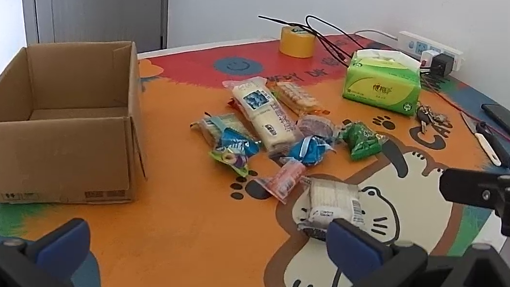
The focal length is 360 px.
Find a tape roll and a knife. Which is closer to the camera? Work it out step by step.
Tape roll: at (298, 44), depth: about 74.3 cm
Knife: at (486, 146), depth: about 48.8 cm
Compare the depths: 48.8 < 74.3
Closer to the camera: knife
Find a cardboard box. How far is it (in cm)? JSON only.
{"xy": [56, 129], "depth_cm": 28.6}
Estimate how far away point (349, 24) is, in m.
1.070
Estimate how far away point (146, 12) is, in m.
2.132
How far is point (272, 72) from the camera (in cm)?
66.8
